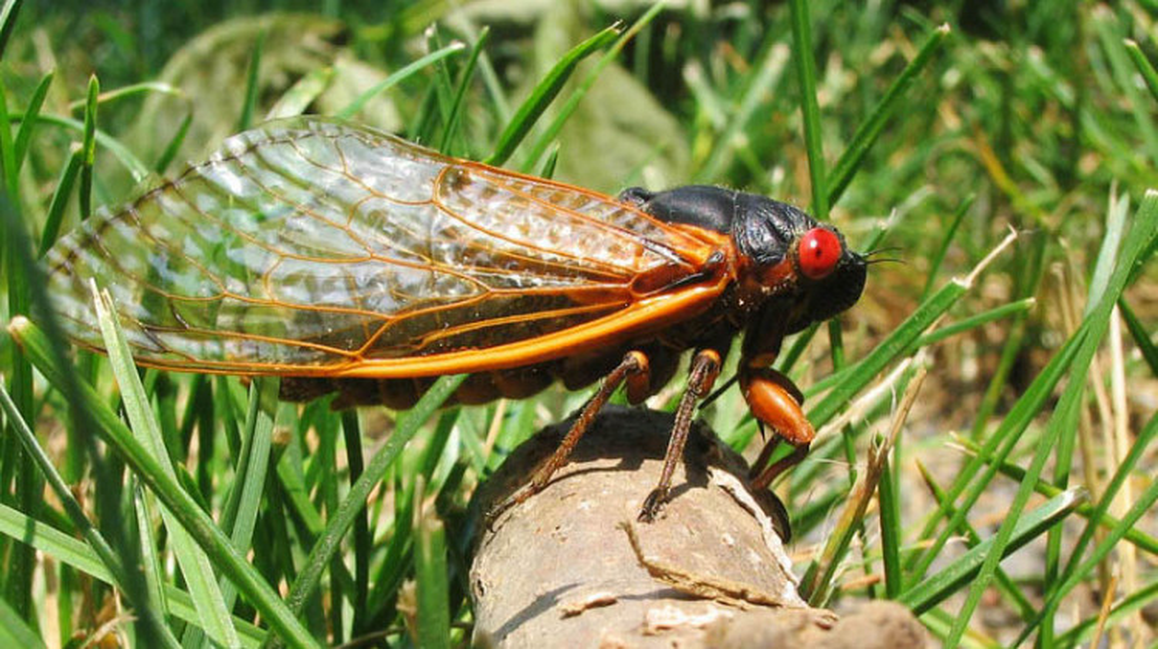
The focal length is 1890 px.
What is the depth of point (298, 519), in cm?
8.7
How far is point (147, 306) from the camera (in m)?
0.085
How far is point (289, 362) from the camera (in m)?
0.084
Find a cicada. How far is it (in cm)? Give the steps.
Location: (456, 278)
Endpoints: (54, 248), (851, 303)
Size in the image = √((851 − 54)² + (303 − 248)²) = 799 px
True size ≈ 3.7 cm
Distance = focal length × true size / size in the image = 1890 × 3.7 / 799 = 8.8 cm
